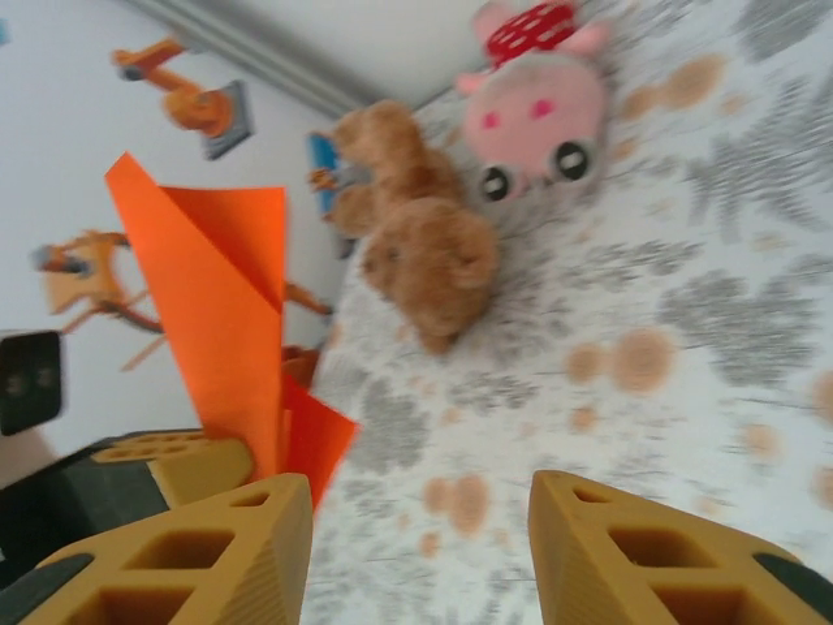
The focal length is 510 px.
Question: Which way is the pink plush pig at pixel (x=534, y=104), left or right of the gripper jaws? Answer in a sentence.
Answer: For the pink plush pig at pixel (x=534, y=104), it's right.

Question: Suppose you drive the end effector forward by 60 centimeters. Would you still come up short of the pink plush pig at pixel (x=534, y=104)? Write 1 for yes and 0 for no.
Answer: 0

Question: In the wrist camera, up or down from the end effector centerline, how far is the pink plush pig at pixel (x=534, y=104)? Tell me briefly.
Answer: 4.3 centimeters up in the tool frame.

